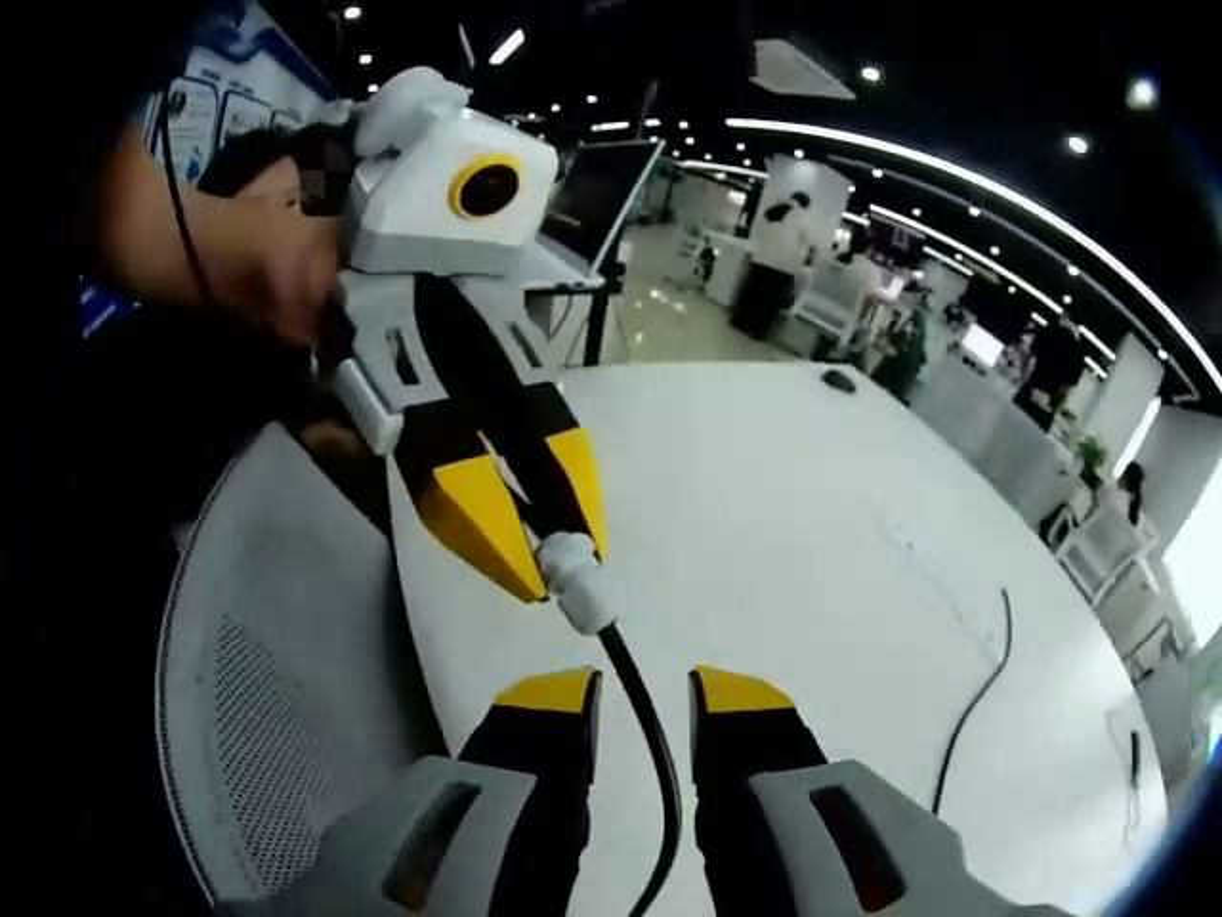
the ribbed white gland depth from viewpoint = 116 mm
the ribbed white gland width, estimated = 18 mm
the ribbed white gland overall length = 34 mm
